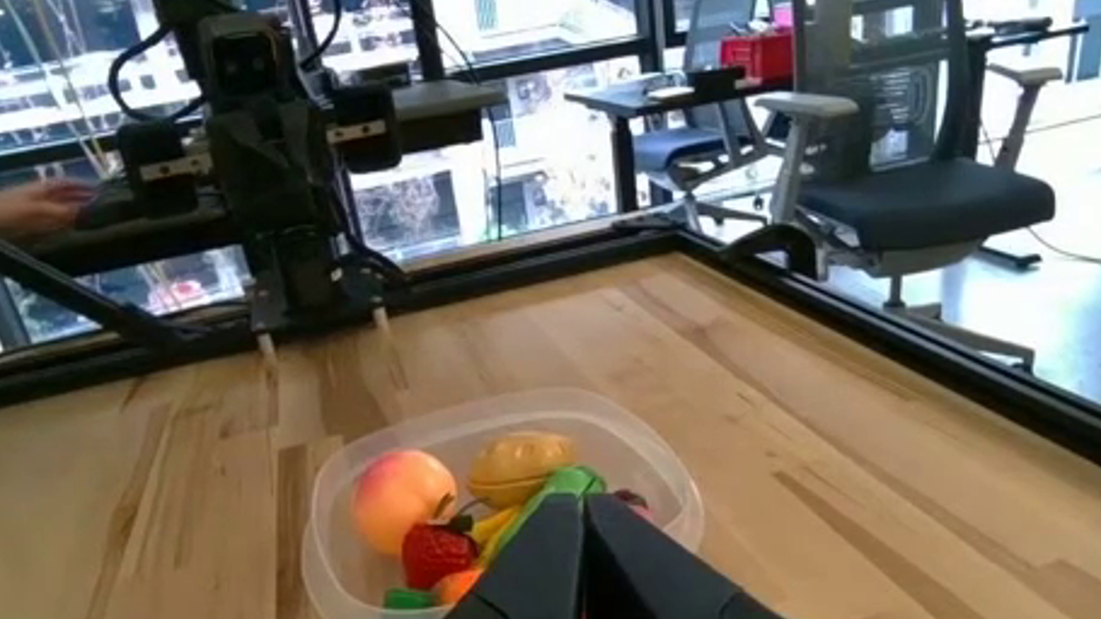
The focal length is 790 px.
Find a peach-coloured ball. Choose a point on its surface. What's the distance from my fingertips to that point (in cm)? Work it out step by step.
Where the fingertips would meet: at (584, 529), depth ≈ 10.9 cm
Peach-coloured ball: at (407, 492), depth ≈ 38.4 cm
Forward = object depth - fingertip depth = 38.4 - 10.9 = 27.5 cm
Right of the fingertips ≈ -6.0 cm
Down from the fingertips ≈ 2.8 cm
Straight-line distance = sqrt(forward^2 + right^2 + down^2) = sqrt(27.5^2 + (-6.0)^2 + 2.8^2) = 28.3 cm
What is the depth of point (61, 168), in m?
3.364
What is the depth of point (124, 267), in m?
1.142
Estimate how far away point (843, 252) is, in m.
2.312
